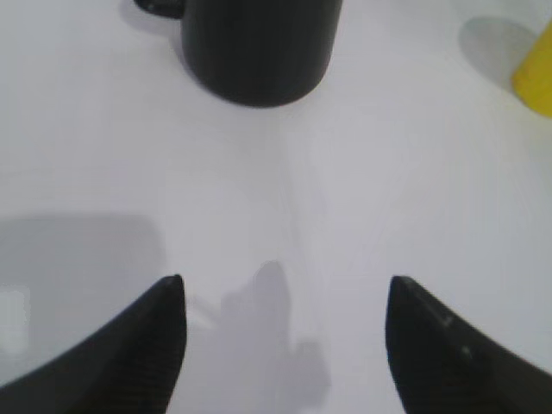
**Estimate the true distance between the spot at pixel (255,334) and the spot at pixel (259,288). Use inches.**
Somewhere around 0.8 inches.

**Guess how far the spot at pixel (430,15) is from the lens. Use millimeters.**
The depth is 310 millimeters.

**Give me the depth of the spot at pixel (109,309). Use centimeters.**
About 18.5 centimeters.

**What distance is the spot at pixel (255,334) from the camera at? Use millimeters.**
Somewhere near 188 millimeters.

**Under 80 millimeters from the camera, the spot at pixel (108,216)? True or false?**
False

